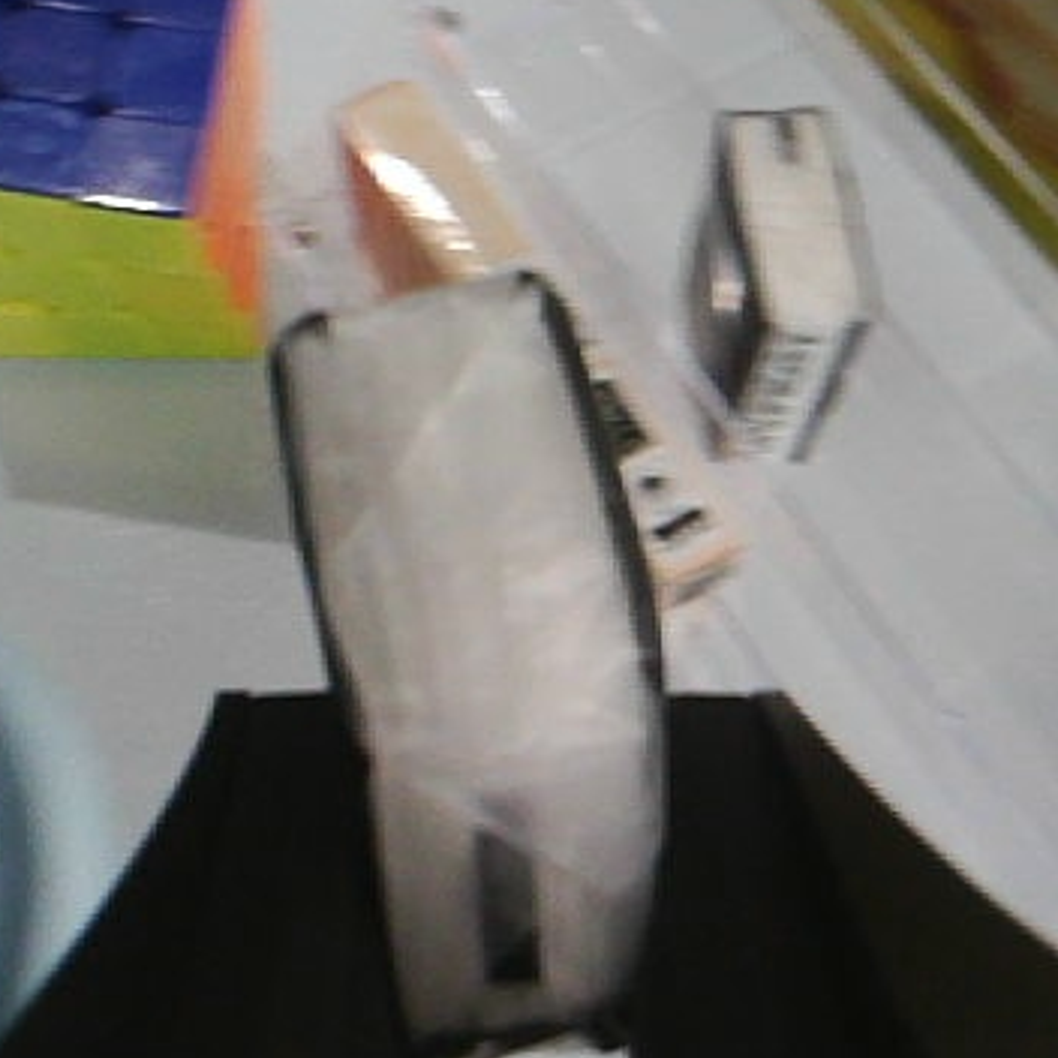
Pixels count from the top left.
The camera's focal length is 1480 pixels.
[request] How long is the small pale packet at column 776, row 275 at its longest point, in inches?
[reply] 3.1 in.
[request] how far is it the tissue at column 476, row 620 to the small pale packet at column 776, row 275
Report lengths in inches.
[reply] 9.0 in.
